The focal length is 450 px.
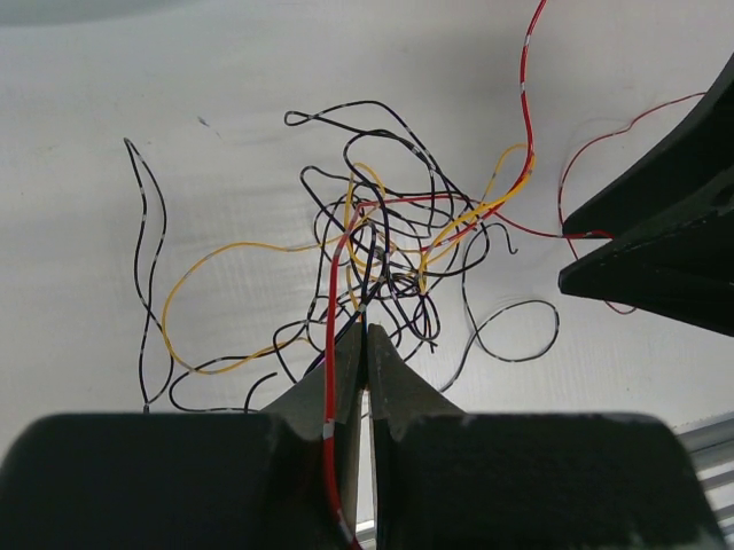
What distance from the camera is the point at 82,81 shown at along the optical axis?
25.8 cm

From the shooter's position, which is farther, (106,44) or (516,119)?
(516,119)

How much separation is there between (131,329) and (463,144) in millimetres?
247

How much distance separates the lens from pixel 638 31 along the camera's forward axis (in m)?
0.319

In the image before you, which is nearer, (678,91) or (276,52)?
(276,52)

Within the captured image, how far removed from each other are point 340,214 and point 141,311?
0.136 m

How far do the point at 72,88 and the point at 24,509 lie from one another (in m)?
0.300

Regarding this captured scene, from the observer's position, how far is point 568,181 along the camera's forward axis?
318 millimetres

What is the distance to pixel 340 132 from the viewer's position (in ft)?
0.939

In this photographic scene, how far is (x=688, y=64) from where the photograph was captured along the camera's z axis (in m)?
0.329

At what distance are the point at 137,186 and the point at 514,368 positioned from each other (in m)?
0.281

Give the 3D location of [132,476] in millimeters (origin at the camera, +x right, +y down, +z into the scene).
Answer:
(-15, 13, 29)

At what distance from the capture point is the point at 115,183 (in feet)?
0.868

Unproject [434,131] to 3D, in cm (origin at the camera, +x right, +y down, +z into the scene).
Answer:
(5.3, -10.4, 29.7)

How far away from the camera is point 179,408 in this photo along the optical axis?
28.0cm

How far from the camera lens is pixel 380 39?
0.940 feet

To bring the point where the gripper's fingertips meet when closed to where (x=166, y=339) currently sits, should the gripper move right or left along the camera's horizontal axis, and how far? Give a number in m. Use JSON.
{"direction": "left", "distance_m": 0.115}

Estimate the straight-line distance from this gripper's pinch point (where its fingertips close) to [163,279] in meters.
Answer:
0.171

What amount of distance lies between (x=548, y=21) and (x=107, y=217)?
0.324 meters

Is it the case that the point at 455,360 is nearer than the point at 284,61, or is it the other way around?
the point at 284,61

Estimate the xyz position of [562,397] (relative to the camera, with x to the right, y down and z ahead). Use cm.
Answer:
(15.7, 8.5, 33.1)

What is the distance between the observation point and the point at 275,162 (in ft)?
0.919

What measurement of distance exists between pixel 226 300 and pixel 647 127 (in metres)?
0.334

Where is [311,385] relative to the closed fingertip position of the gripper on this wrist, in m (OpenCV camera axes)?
(-0.008, 0.004, -0.058)

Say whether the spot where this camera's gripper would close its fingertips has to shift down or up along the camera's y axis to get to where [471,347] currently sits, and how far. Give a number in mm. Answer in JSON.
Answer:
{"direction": "down", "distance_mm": 28}
